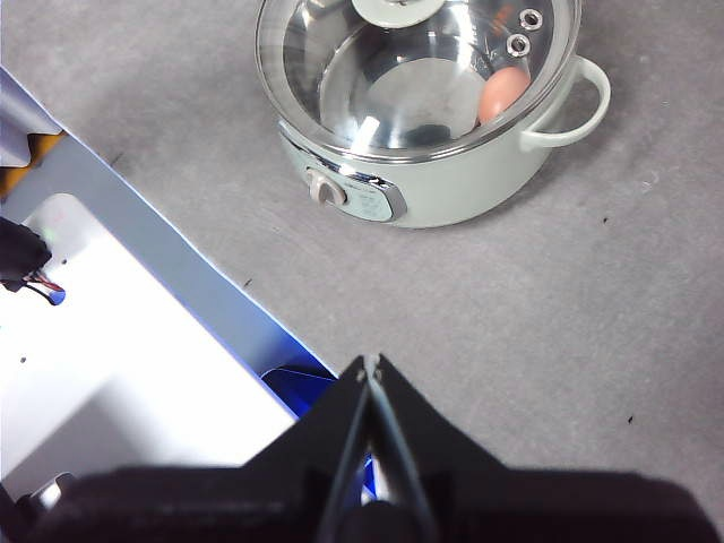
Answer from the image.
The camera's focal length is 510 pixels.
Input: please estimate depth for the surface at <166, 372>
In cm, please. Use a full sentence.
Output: From the viewpoint of this photo, the surface at <166, 372> is 48.1 centimeters away.
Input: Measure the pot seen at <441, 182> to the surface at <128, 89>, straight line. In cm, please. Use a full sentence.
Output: As the crow flies, the pot seen at <441, 182> to the surface at <128, 89> is 42.7 centimeters.
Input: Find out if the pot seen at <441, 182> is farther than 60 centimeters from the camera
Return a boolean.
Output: False
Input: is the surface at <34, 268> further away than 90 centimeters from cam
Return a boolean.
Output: False
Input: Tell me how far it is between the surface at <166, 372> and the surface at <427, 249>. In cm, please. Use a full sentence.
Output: The straight-line distance between the surface at <166, 372> and the surface at <427, 249> is 27.0 centimeters.
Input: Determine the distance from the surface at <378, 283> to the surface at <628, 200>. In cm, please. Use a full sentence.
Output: The straight-line distance between the surface at <378, 283> and the surface at <628, 200> is 23.1 centimeters.
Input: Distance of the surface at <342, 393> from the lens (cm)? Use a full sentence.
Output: Seen from the camera, the surface at <342, 393> lies at a depth of 10.5 centimeters.
